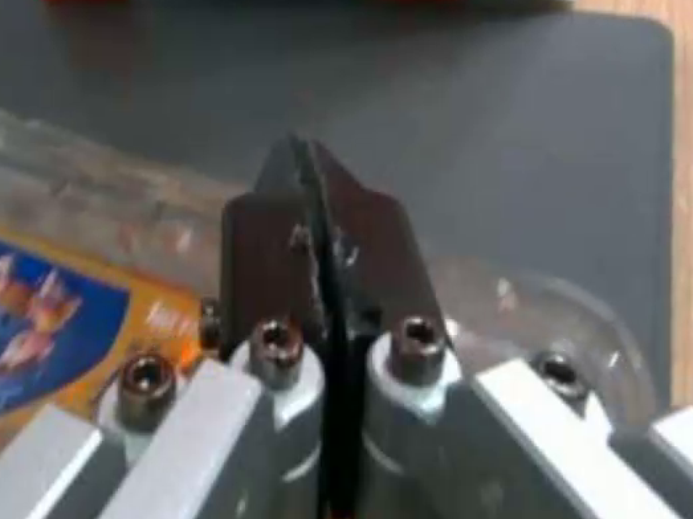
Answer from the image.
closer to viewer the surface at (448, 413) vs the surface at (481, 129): The surface at (448, 413).
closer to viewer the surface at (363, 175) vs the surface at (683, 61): The surface at (363, 175).
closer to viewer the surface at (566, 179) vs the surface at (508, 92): The surface at (566, 179).
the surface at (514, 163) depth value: 22.7 centimeters.
